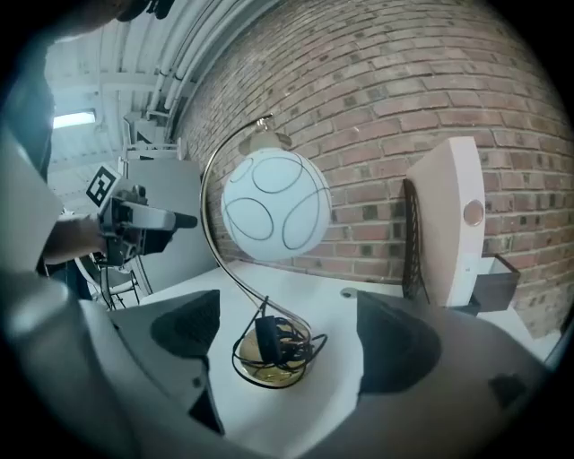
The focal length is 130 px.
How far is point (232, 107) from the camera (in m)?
0.601
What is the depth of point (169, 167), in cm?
66.4
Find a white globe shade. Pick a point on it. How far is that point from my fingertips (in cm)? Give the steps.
Where the fingertips would meet: at (278, 291), depth ≈ 10.7 cm
White globe shade: at (275, 200), depth ≈ 10.5 cm
Ahead = object depth - fingertip depth = 10.5 - 10.7 = -0.2 cm
Right of the fingertips ≈ -0.2 cm
Down from the fingertips ≈ -7.5 cm
Total distance = √(ahead² + right² + down²) = √((-0.2)² + (-0.2)² + (-7.5)²) = 7.5 cm
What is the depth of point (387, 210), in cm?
32.6
